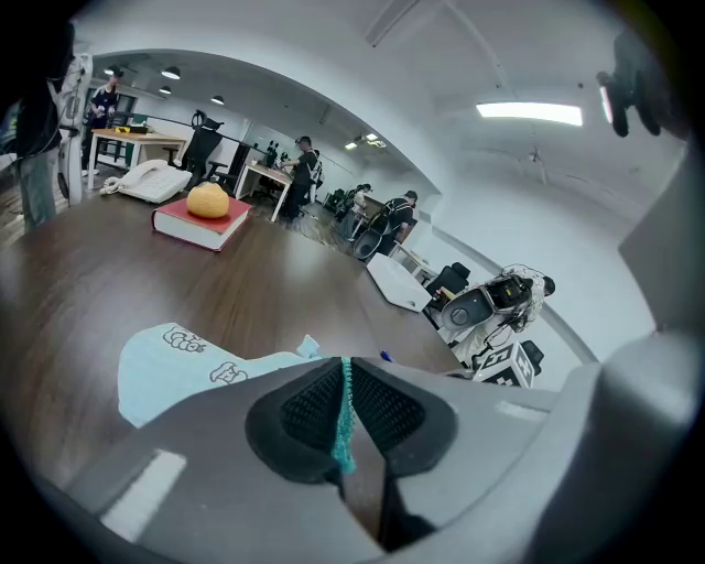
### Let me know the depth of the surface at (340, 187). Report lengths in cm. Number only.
506.4

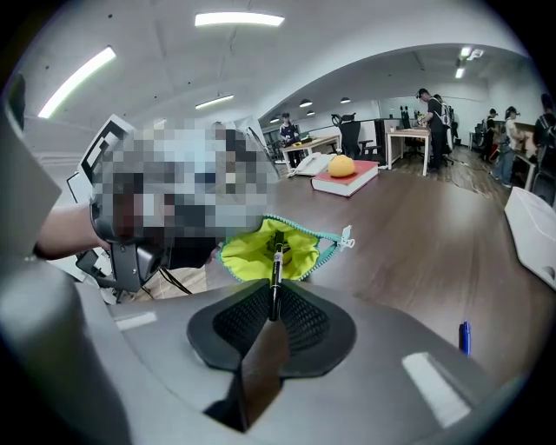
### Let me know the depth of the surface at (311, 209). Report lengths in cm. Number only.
41.3

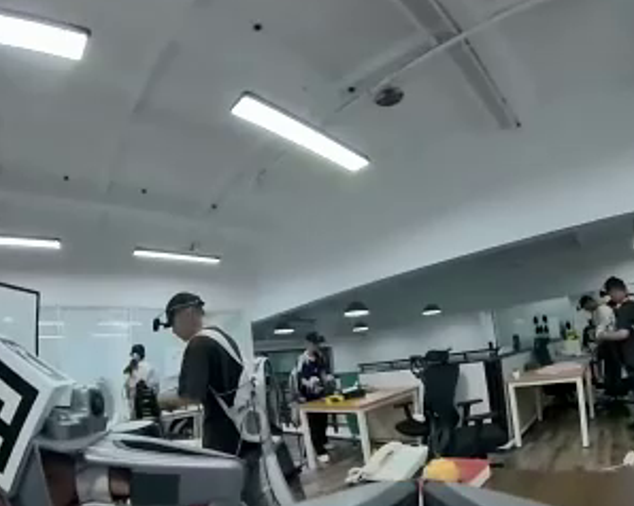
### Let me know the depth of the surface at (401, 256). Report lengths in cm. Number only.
385.2

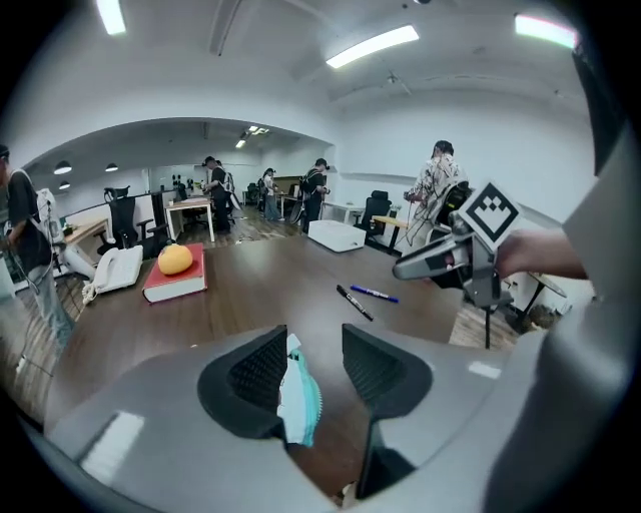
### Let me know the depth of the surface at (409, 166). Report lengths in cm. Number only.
215.2

